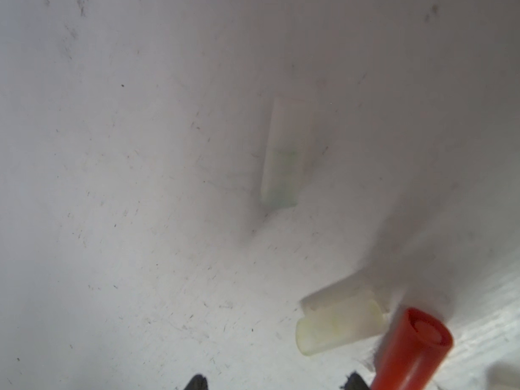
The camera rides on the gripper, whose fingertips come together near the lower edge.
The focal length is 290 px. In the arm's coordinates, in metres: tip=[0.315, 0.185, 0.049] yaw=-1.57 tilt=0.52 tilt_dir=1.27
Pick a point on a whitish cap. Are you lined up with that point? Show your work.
Whitish cap: pixel (339, 327)
Going straight down, the gripper lands at: (320, 321)
Offset right in the picture ≈ 0.009 m
Offset up in the picture ≈ 0.000 m
Picture right, in the arm's axes = (cos(yaw), sin(yaw)) = (cos(-1.57), sin(-1.57)) = (0.001, -1.000)
Picture up, in the arm's axes = (-sin(yaw), cos(yaw)) = (1.000, 0.001)
Move = offset right × picture right + offset up × picture up = 0.009 × (0.001, -1.000) + 0.000 × (1.000, 0.001) = (0.000, -0.009) m
Target = tip + move = (0.315, 0.185) + (0.000, -0.009) = (0.315, 0.176) m
Length of the move = √(0.000² + (-0.009)²) = 0.009 m
Lined up (within 0.02 m)? 0.009 < 0.02, so yes
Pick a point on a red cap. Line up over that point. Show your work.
Red cap: pixel (411, 358)
Going straight down, the gripper lands at: (320, 321)
Offset right in the picture ≈ 0.037 m
Offset up in the picture ≈ 0.006 m, ignoring height (the point only appears below the landing spot because of the viewpoint)
Picture right, in the arm's axes = (cos(yaw), sin(yaw)) = (cos(-1.57), sin(-1.57)) = (0.001, -1.000)
Picture up, in the arm's axes = (-sin(yaw), cos(yaw)) = (1.000, 0.001)
Move = offset right × picture right + offset up × picture up = 0.037 × (0.001, -1.000) + 0.006 × (1.000, 0.001) = (0.006, -0.037) m
Target = tip + move = (0.315, 0.185) + (0.006, -0.037) = (0.321, 0.148) m
Length of the move = √(0.006² + (-0.037)²) = 0.037 m
Lined up to begin with (within 0.02 m)? 0.037 ≥ 0.02, so no
